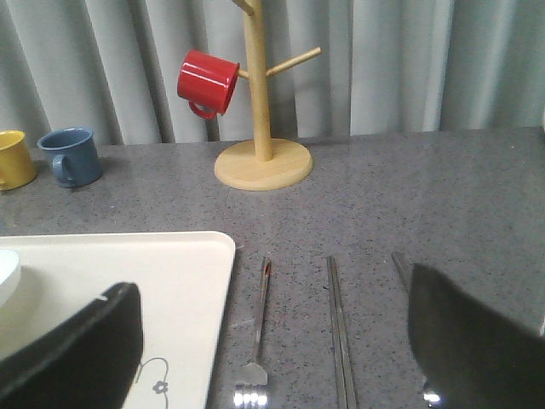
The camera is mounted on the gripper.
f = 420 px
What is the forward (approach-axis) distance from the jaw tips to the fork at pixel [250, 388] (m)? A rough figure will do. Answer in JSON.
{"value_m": 0.16}
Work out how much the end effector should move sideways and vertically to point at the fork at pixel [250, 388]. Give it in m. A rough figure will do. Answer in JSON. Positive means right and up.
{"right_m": -0.02, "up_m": -0.18}
